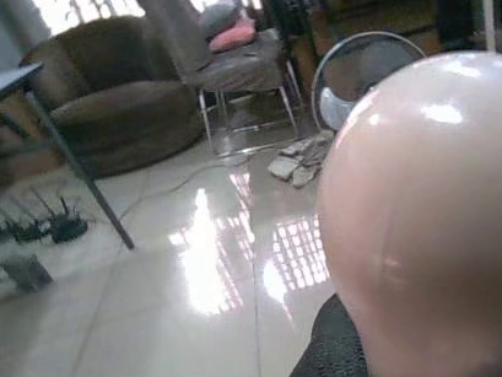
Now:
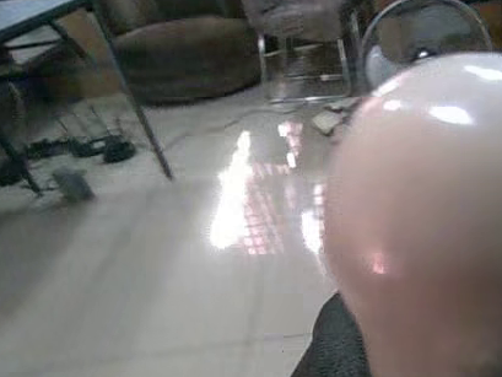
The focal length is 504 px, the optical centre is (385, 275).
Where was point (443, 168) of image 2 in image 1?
moved
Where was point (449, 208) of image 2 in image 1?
moved
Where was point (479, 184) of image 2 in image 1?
moved
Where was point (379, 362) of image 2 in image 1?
on the gripper
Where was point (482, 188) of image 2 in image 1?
moved
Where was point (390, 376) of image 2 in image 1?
on the gripper
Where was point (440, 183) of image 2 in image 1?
moved
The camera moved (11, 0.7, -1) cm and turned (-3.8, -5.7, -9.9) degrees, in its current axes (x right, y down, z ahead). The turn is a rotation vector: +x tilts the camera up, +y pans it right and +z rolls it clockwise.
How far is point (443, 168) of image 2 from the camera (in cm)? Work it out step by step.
Same point in image 1: it moved, so can't triangulate
Depth ≈ 6.0 cm
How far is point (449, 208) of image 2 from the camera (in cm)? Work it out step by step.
Same point in image 1: it moved, so can't triangulate
Depth ≈ 6.0 cm
